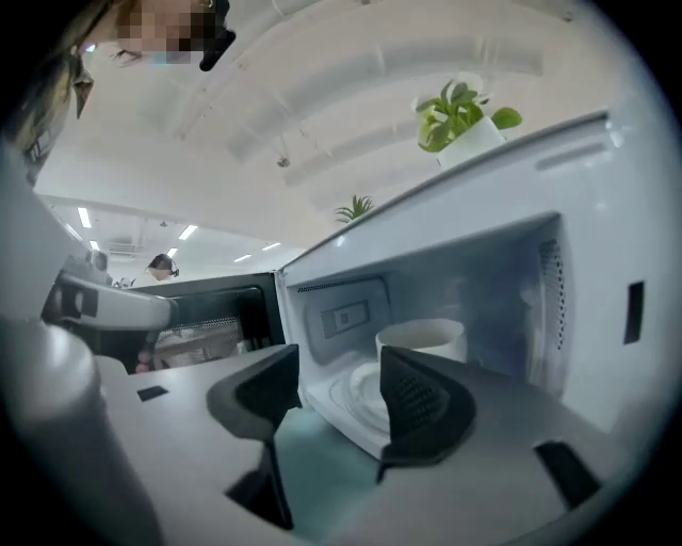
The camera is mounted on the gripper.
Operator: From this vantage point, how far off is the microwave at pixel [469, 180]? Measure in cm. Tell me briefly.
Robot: From the lens, the microwave at pixel [469, 180] is about 5.5 cm away.
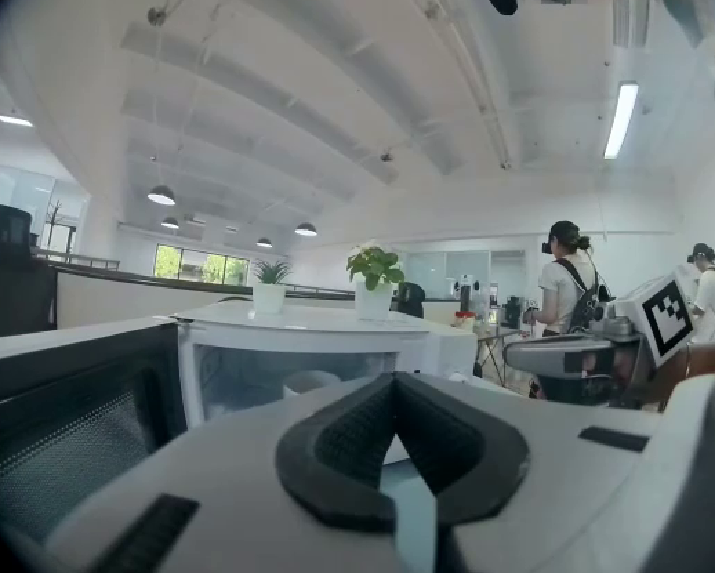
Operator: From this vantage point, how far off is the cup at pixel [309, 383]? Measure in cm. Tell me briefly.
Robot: From the lens, the cup at pixel [309, 383] is about 36.8 cm away.
